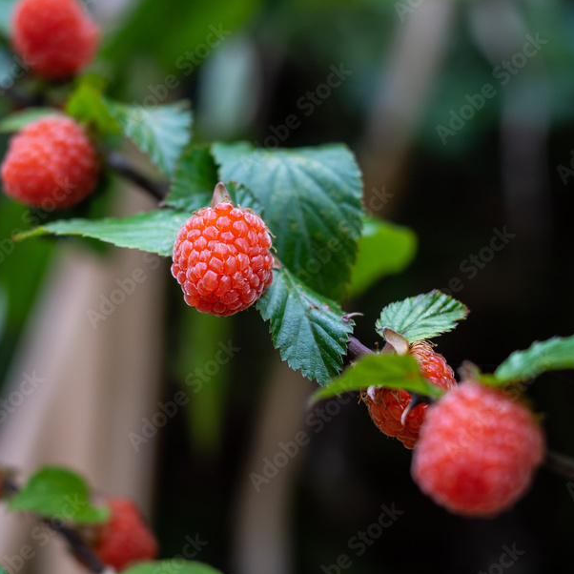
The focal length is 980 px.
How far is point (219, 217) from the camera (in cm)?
13.9
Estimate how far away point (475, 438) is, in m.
0.118
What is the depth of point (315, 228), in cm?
16.1
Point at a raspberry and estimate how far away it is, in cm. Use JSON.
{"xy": [478, 450], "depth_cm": 11.7}
